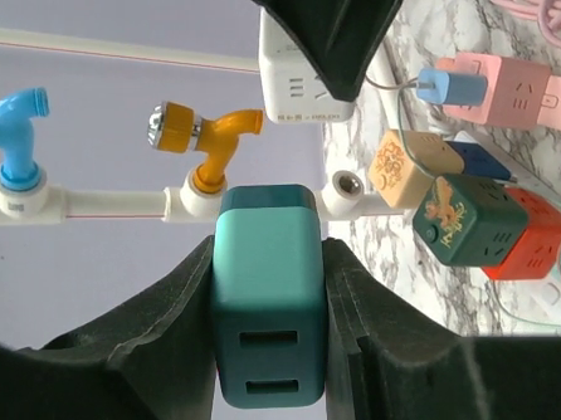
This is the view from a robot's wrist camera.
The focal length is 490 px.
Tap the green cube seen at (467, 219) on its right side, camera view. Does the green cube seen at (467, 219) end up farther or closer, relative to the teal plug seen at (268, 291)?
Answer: Closer
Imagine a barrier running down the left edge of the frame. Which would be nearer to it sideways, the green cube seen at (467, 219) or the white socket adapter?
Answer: The white socket adapter
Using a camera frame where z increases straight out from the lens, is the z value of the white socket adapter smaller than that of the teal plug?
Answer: No
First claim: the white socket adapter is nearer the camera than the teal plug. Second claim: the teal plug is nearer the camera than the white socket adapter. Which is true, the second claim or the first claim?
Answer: The second claim
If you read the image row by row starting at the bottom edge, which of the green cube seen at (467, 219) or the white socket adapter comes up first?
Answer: The green cube
